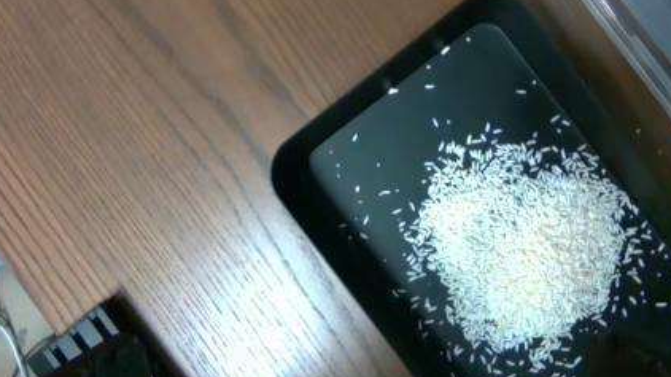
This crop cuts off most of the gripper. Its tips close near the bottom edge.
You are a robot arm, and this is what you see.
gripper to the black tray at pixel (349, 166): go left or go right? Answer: Left
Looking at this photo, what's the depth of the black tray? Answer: 35.6 cm
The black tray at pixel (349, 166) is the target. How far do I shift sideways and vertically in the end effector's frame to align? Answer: Left: 1.0 cm; down: 7.9 cm
